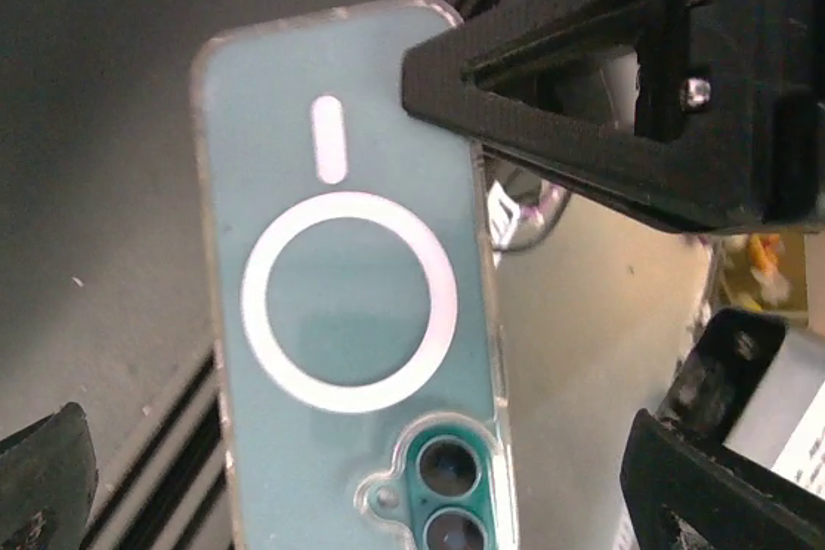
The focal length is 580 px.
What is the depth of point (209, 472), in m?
0.298
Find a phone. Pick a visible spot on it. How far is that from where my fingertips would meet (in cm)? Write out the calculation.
Where the fingertips would meet: pixel (359, 447), depth ≈ 9.6 cm
Phone: pixel (364, 401), depth ≈ 14.5 cm
Ahead = object depth − fingertip depth = 14.5 − 9.6 = 4.9 cm
Right of the fingertips ≈ 0.2 cm
Down from the fingertips ≈ 0.6 cm
Distance = √(ahead² + right² + down²) = √(4.9² + 0.2² + 0.6²) = 4.9 cm
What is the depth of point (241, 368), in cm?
15.3
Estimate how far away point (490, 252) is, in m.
0.143
